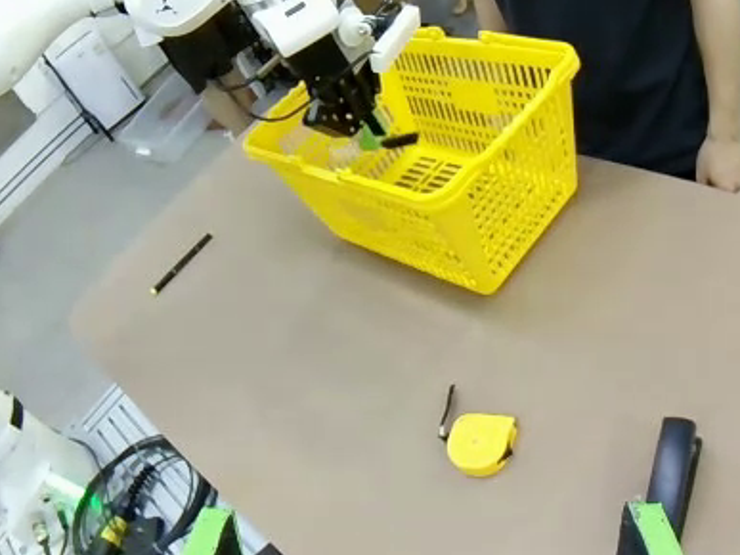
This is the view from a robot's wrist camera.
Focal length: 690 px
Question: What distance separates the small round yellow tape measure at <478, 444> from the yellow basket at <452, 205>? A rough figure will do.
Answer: 9 in

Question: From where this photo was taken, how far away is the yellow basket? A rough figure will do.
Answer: 25 in

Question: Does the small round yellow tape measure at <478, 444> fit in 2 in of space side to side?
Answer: no

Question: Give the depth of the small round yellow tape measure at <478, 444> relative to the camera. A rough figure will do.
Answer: 25 in

